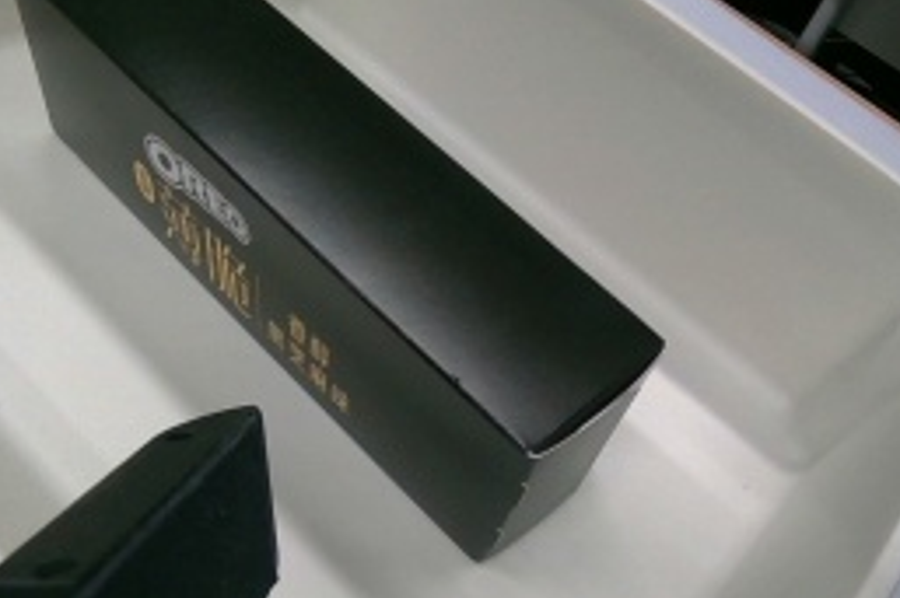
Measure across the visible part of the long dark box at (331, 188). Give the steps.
Real span ≈ 6.8 cm
Edges: (220, 298), (402, 119)
Apparent span = √((402 - 220)² + (298 - 119)²) = 255 px
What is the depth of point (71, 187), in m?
0.220
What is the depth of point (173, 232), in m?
0.205
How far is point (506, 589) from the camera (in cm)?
18.8
